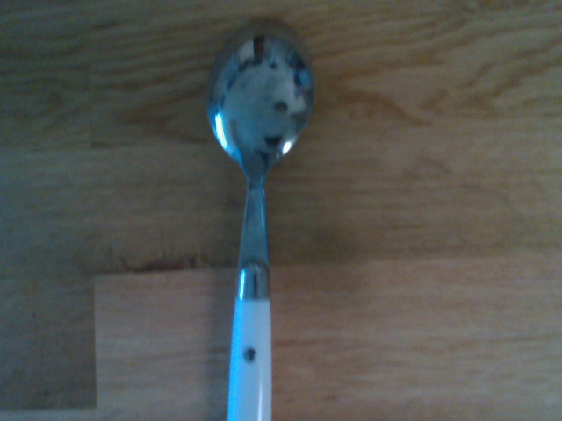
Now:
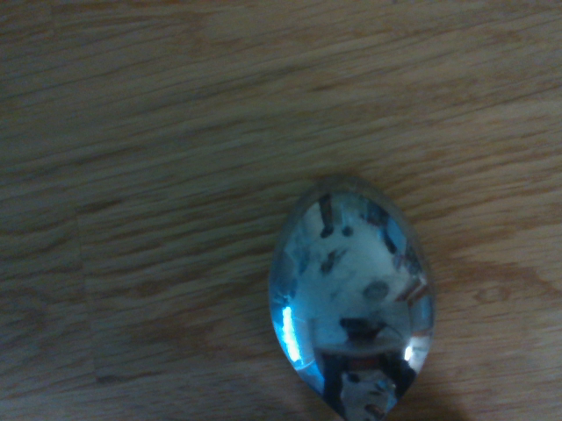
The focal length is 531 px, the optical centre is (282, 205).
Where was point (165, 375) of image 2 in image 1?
[137, 145]
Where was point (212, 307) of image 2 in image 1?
[172, 103]
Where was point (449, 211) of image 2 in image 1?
[340, 53]
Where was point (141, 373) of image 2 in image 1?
[122, 141]
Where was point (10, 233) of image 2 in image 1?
[45, 41]
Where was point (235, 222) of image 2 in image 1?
[193, 47]
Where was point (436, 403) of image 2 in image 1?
[313, 181]
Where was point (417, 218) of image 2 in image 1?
[317, 56]
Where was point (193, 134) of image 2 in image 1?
out of view
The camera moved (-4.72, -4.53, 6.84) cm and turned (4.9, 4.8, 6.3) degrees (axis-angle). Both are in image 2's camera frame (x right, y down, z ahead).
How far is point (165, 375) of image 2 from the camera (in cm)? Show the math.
In image 1: (137, 145)
Lens distortion: small
With the camera's turn undone = (137, 145) rotated by (-4.9, -4.8, -6.3) degrees = (85, 209)
Disparity in y = 209 - 375 = -166 px
Pixels from centre = 209 - 205 = 4 px
Depth = (focal length * move down - pixels from centre * move ahead) / disparity = (531 * (-4.53) - 4 * 6.84) / (-166) = (-2405.43 - 27.36) / (-166) = -2432.79 / (-166) = 14.7 cm
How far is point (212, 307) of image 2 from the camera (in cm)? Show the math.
In image 1: (172, 103)
Lens distortion: small
With the camera's turn undone = (172, 103) rotated by (-4.9, -4.8, -6.3) degrees = (118, 163)
Disparity in y = 163 - 307 = -144 px
Pixels from centre = 163 - 205 = -42 px
Depth = (focal length * move down - pixels from centre * move ahead) / disparity = (531 * (-4.53) - (-42) * 6.84) / (-144) = (-2405.43 - (-287.28)) / (-144) = -2118.15 / (-144) = 14.7 cm
